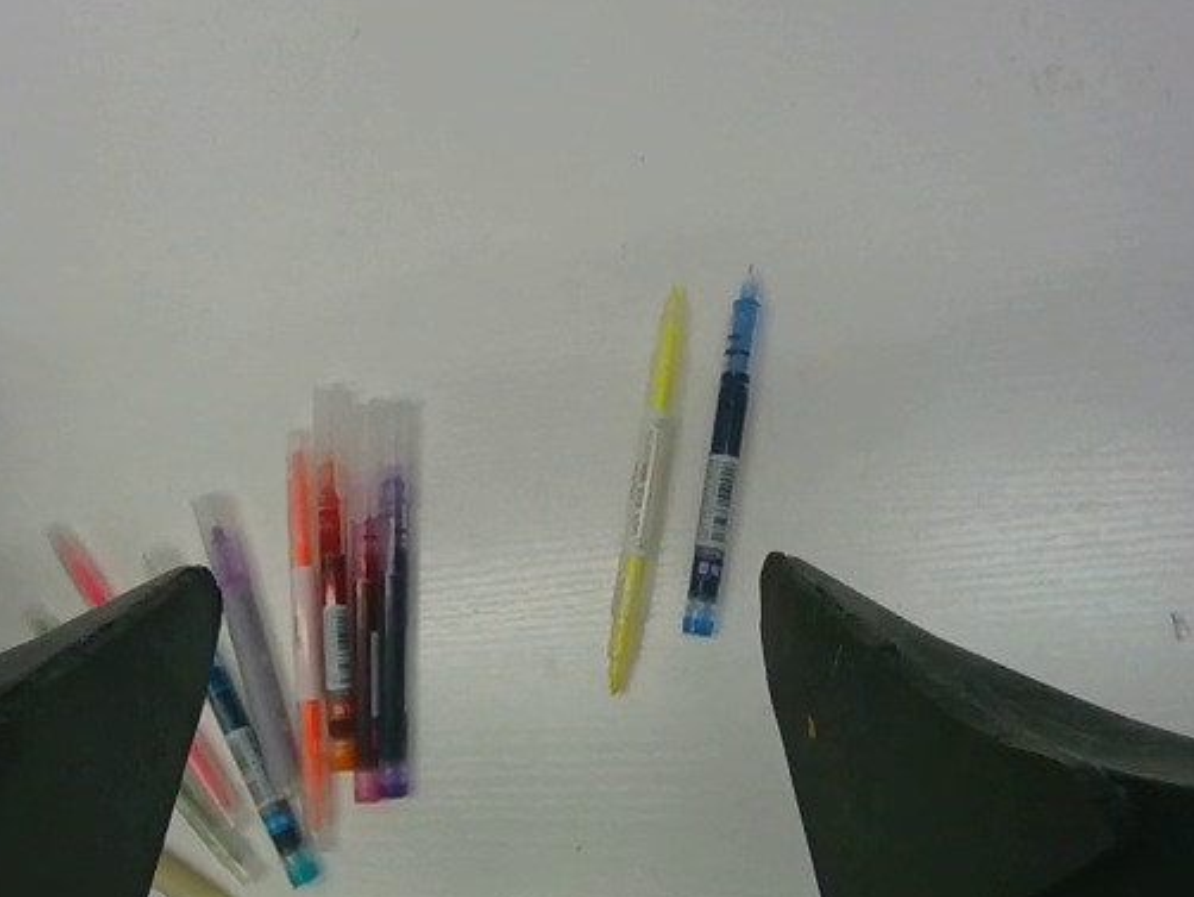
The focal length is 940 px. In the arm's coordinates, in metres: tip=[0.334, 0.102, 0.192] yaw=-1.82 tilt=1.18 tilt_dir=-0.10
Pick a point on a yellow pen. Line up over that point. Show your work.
Yellow pen: pixel (645, 491)
Where the gripper would land: (691, 655)
Gap right in the image ≈ -0.010 m
Gap up in the image ≈ 0.053 m
Image right, in the arm's axes = (cos(yaw), sin(yaw)) = (cos(-1.82), sin(-1.82)) = (-0.247, -0.969)
Image up, in the arm's axes = (-sin(yaw), cos(yaw)) = (0.969, -0.247)
Move = gap right * image right + gap up * image up = -0.010 * (-0.247, -0.969) + 0.053 * (0.969, -0.247) = (0.054, -0.003) m
New position = tip + move = (0.334, 0.102) + (0.054, -0.003) = (0.388, 0.099) m
Distance to move = sqrt(0.054^2 + (-0.003)^2) = 0.054 m
Lined up already (within 0.02 m)? 0.054 >= 0.02, so no
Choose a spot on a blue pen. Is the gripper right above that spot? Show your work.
Blue pen: pixel (721, 455)
Where the gripper would land: (691, 655)
Gap right in the image ≈ 0.015 m
Gap up in the image ≈ 0.062 m
Image right, in the arm's axes = (cos(yaw), sin(yaw)) = (cos(-1.82), sin(-1.82)) = (-0.247, -0.969)
Image up, in the arm's axes = (-sin(yaw), cos(yaw)) = (0.969, -0.247)
Move = gap right * image right + gap up * image up = 0.015 * (-0.247, -0.969) + 0.062 * (0.969, -0.247) = (0.056, -0.030) m
New position = tip + move = (0.334, 0.102) + (0.056, -0.030) = (0.390, 0.072) m
Distance to move = sqrt(0.056^2 + (-0.030)^2) = 0.064 m
Lined up (within 0.02 m)? 0.064 >= 0.02, so no
